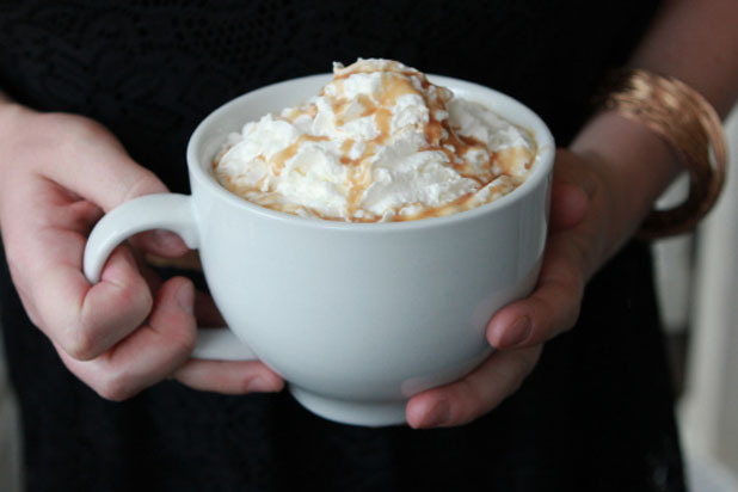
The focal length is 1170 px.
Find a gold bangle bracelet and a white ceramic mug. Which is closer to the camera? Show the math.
Gold bangle bracelet: at (680, 135), depth ~ 46.6 cm
White ceramic mug: at (346, 272), depth ~ 32.5 cm
Compare the depths: 32.5 < 46.6
Answer: white ceramic mug
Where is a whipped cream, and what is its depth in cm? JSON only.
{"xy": [377, 149], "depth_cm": 34.7}
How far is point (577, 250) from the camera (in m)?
0.408
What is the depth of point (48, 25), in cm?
42.0
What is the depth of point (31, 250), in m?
0.376
